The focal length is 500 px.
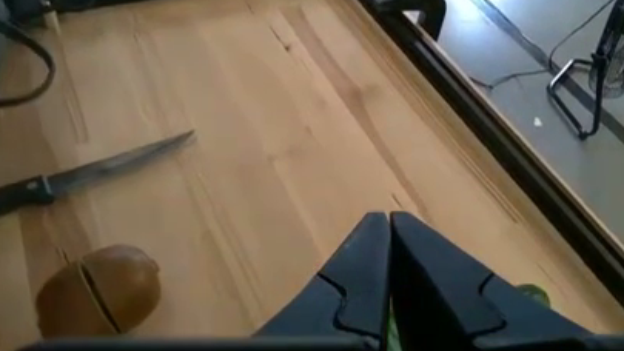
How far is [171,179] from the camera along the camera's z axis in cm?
38.3

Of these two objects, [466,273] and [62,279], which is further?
[62,279]

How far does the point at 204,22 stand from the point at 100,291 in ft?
1.010

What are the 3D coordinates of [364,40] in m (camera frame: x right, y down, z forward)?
(0.055, -0.140, 0.509)

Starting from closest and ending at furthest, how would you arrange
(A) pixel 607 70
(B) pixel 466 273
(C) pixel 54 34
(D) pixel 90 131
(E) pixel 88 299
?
(B) pixel 466 273, (E) pixel 88 299, (D) pixel 90 131, (C) pixel 54 34, (A) pixel 607 70

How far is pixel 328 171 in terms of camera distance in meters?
0.402

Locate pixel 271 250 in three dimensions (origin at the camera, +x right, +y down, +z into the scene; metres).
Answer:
(-0.027, 0.052, 0.356)

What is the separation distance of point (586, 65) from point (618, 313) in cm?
183.5

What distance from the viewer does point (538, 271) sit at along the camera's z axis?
36.4 cm

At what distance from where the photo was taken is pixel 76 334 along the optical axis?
0.281 metres

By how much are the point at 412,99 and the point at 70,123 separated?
0.293 meters

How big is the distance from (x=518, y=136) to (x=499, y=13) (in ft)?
6.182

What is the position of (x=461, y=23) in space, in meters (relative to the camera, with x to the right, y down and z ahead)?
(0.620, -0.629, 1.990)

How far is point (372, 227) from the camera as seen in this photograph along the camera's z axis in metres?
0.096

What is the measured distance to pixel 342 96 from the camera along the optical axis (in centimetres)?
45.6

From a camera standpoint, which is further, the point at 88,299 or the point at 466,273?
the point at 88,299

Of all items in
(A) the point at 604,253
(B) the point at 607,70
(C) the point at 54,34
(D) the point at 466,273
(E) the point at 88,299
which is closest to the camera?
(D) the point at 466,273

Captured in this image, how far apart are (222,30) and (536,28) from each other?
1.915 metres

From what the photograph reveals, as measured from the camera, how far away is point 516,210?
396 millimetres

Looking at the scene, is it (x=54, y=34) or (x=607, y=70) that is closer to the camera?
(x=54, y=34)

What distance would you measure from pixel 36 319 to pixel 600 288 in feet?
1.251

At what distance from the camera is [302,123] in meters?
0.430

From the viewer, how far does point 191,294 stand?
33.2 centimetres
